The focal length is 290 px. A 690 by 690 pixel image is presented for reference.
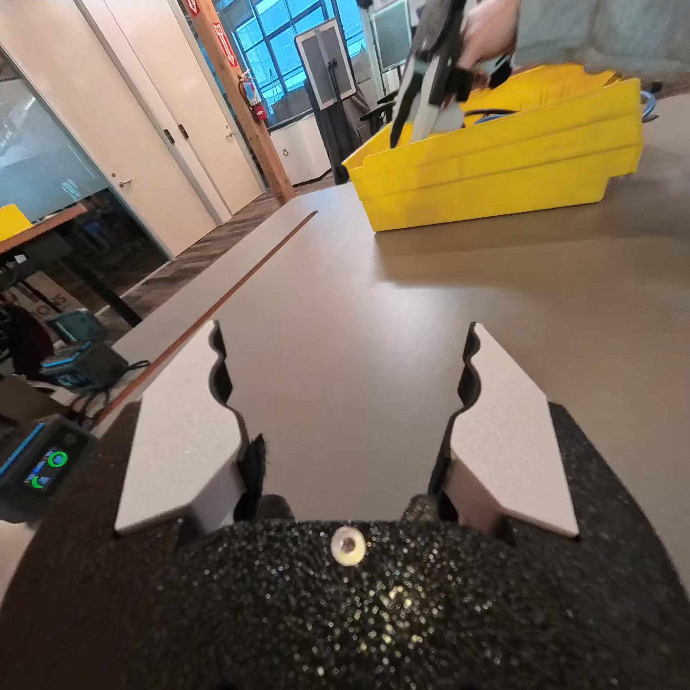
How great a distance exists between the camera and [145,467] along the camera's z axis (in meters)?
0.07

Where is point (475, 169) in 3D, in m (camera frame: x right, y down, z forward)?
(0.144, -0.194, 0.319)

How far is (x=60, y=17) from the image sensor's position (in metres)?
2.75

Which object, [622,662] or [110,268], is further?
[110,268]

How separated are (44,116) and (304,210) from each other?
152.20 inches

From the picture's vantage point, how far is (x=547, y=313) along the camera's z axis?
0.22 meters

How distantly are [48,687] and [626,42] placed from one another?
451 millimetres

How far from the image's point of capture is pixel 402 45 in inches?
80.22

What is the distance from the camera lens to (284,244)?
0.55 m

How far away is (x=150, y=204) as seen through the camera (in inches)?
137.98

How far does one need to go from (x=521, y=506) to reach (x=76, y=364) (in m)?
0.46

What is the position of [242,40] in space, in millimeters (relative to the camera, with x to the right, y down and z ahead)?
(-1442, -4295, 4083)

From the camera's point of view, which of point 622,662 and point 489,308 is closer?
point 622,662

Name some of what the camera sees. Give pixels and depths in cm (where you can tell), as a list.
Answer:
- cardboard box (52,298)
- white bin (298,153): 407.1 cm
- wooden post (242,112): 300.5 cm

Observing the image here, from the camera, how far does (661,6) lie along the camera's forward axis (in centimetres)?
21.9

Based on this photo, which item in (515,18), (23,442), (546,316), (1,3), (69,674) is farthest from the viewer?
(1,3)

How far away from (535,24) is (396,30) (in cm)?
255.2

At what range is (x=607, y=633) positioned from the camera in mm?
43
